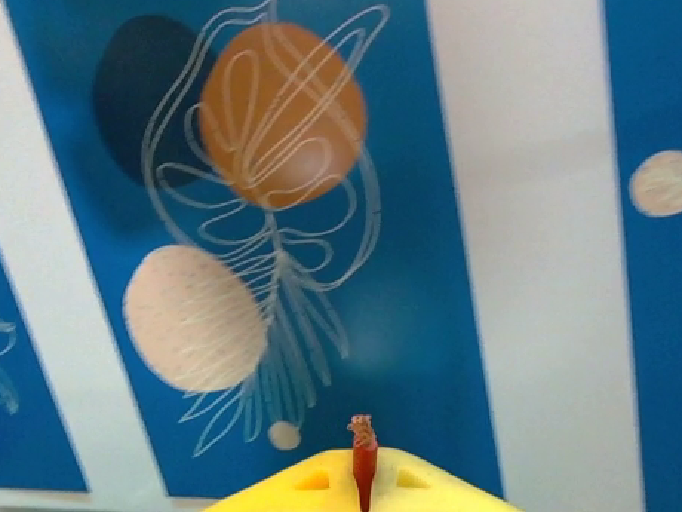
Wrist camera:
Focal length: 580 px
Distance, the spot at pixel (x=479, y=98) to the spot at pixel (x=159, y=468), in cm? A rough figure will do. approx 57 cm
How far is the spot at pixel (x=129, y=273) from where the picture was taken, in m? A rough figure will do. Roughly 0.64 m from the viewpoint.
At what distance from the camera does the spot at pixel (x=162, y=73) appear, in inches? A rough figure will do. Its depth is about 22 in.
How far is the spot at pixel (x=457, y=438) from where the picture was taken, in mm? 558 mm, roughly.
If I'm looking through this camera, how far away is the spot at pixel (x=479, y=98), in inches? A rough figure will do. Its depth is about 18 in.
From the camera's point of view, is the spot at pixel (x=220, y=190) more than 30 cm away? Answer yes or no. Yes.
